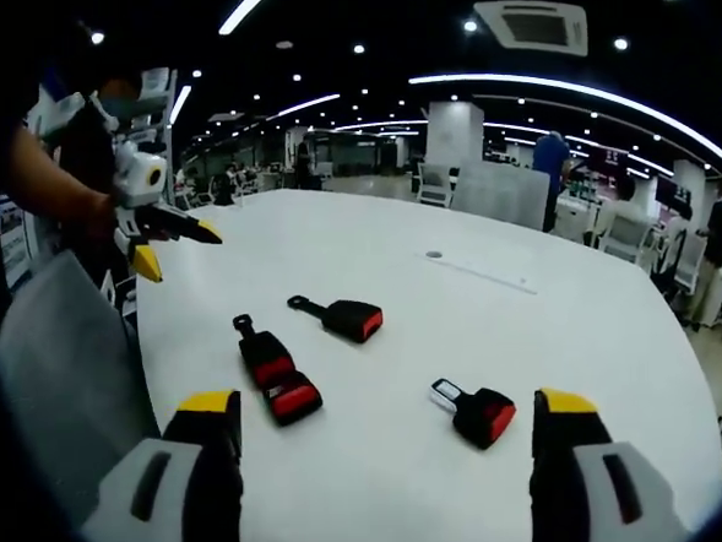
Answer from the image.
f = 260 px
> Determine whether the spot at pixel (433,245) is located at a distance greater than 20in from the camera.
Yes
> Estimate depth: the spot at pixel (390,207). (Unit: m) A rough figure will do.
Roughly 1.11m
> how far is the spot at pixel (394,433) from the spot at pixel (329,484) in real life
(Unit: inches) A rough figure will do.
Roughly 3in
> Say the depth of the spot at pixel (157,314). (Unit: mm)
Roughly 349mm
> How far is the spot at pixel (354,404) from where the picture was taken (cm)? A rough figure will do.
Roughly 23cm
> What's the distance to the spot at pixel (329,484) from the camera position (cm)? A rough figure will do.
Roughly 15cm
